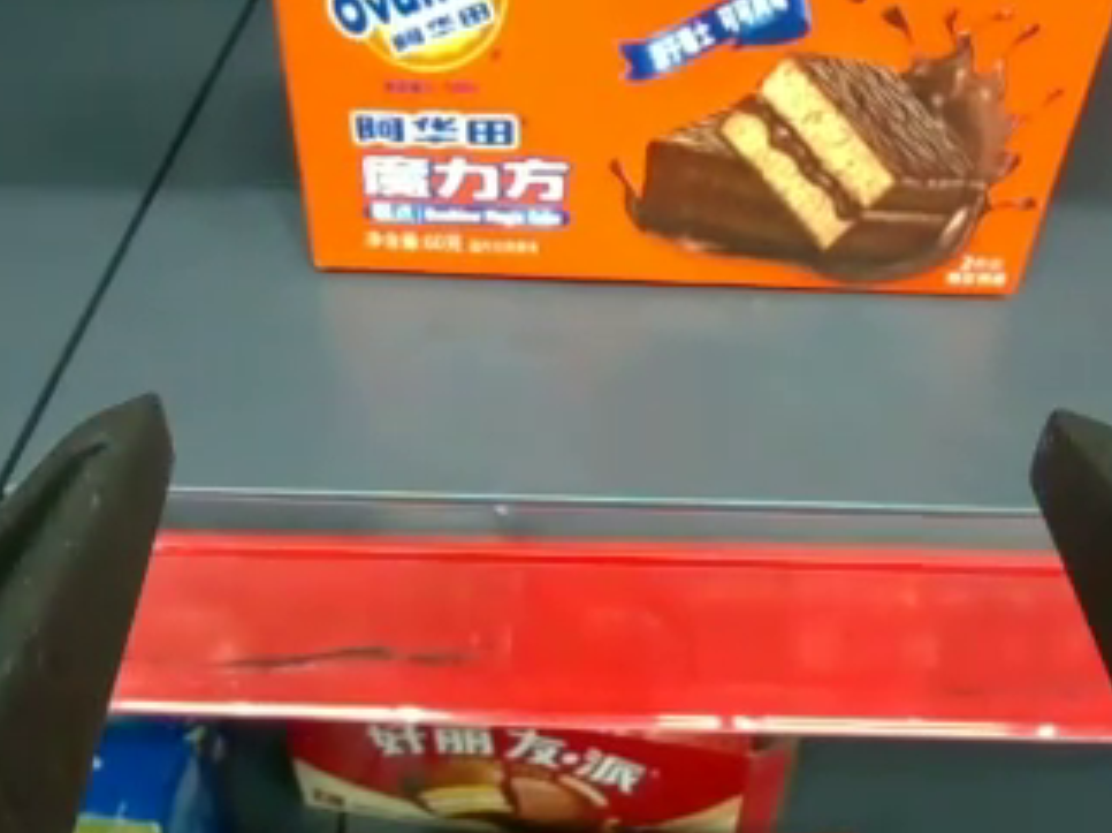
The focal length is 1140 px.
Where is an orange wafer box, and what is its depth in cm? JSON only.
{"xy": [709, 60], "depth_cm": 25.0}
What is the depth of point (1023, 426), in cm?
24.9
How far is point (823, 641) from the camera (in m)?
0.228
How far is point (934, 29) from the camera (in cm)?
24.0
